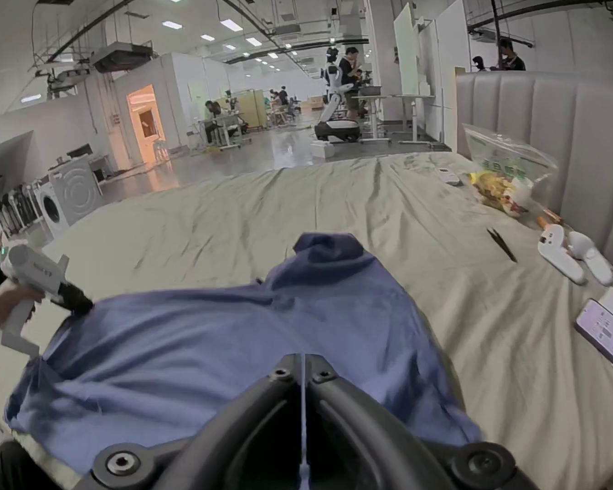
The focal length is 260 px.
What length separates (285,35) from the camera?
226.37 inches

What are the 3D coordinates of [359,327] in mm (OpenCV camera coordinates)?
(68, 105, 315)

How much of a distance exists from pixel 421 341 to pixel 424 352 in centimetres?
1.6

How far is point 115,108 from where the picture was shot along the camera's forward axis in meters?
5.637

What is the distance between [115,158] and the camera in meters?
5.959

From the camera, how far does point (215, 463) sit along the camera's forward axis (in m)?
0.046

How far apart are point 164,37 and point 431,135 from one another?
7792mm

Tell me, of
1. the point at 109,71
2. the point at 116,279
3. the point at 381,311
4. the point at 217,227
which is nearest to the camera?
the point at 381,311

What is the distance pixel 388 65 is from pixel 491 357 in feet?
19.631

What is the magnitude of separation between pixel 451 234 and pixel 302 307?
1.077 ft

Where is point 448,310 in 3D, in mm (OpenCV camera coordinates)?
(194, 89, 311)

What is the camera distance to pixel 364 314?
330 millimetres

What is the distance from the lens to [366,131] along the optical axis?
13.610 ft

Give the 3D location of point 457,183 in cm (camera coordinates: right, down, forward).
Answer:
(44.0, -18.0, 66.0)

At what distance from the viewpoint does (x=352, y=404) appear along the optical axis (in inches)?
2.74

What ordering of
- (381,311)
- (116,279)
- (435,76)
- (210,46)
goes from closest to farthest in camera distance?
(381,311) < (116,279) < (435,76) < (210,46)

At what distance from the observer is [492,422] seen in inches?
6.74

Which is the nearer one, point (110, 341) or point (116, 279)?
point (110, 341)

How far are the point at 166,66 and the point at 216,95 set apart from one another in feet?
5.697

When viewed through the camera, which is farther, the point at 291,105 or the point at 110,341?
the point at 291,105

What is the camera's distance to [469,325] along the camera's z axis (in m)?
0.282

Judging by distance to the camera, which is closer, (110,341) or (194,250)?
(110,341)

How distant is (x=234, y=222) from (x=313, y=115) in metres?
6.614
